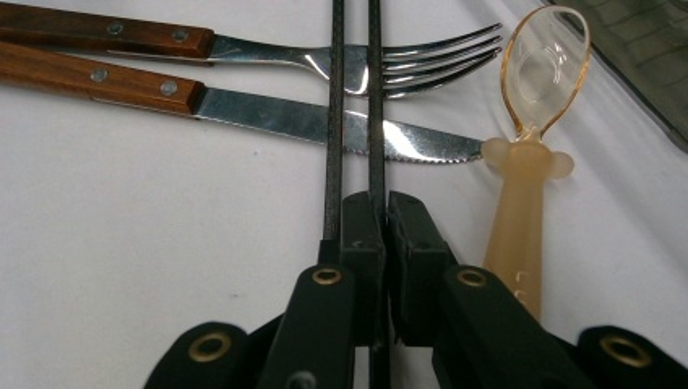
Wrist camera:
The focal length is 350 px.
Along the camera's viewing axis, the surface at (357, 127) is 11.4 cm out.
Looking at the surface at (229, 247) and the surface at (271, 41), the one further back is the surface at (271, 41).
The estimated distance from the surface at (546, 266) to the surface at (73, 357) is 14.4 cm.
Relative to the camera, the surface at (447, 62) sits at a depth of 12.7 cm.
